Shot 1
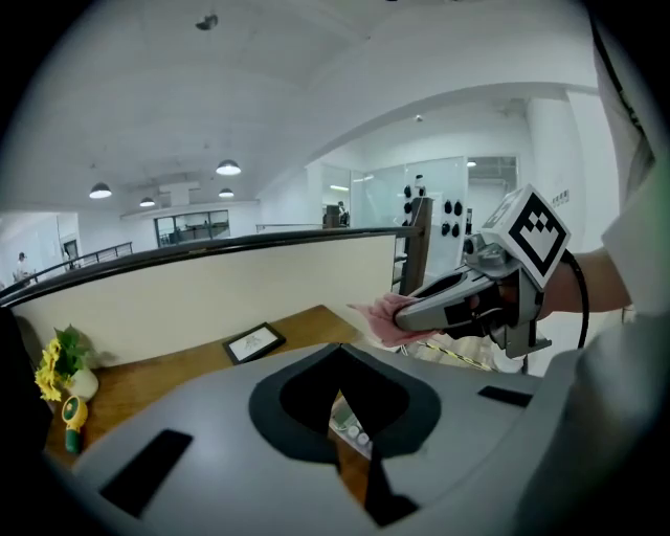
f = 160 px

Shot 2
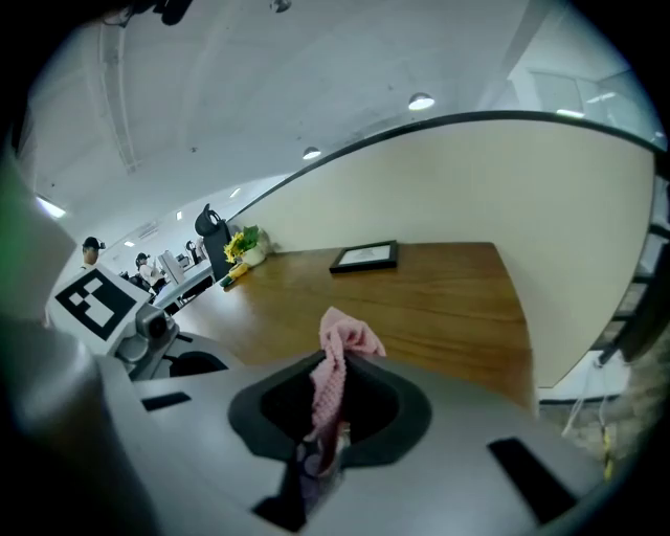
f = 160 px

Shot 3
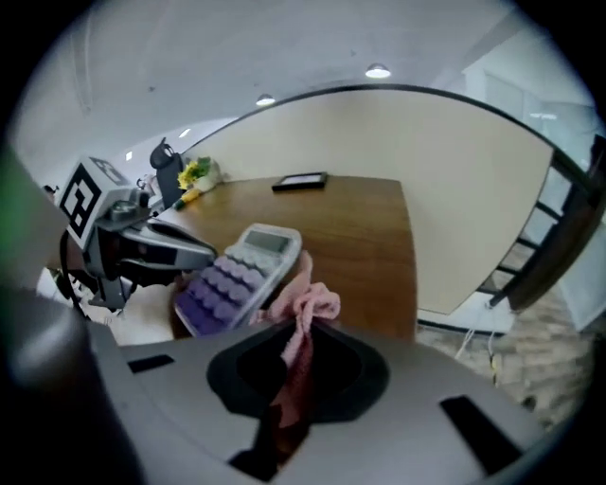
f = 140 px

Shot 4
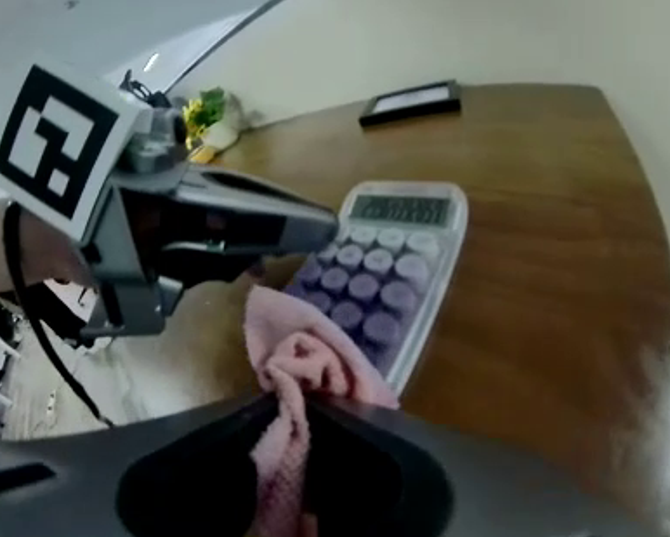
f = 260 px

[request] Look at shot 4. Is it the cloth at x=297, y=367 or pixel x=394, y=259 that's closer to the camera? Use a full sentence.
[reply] Of the cloth at x=297, y=367 and pixel x=394, y=259, the camera is closer to the cloth at x=297, y=367.
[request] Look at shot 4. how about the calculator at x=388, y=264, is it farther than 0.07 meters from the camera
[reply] yes
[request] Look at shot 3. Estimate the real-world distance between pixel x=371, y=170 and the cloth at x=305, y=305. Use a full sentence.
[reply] The distance from pixel x=371, y=170 to the cloth at x=305, y=305 is 0.44 meters.
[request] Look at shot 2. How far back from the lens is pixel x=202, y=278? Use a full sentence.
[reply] Measured from the camera, pixel x=202, y=278 is 1.08 meters away.
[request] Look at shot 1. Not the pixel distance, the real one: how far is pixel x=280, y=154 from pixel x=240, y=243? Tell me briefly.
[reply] Straight-line distance, pixel x=280, y=154 to pixel x=240, y=243: 3.66 meters.
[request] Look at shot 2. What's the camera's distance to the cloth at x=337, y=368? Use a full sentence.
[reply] The estimated depth of the cloth at x=337, y=368 from the camera is 0.09 meters.
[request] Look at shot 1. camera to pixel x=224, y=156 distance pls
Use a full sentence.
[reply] The distance from the camera to pixel x=224, y=156 comes out to 3.26 meters.
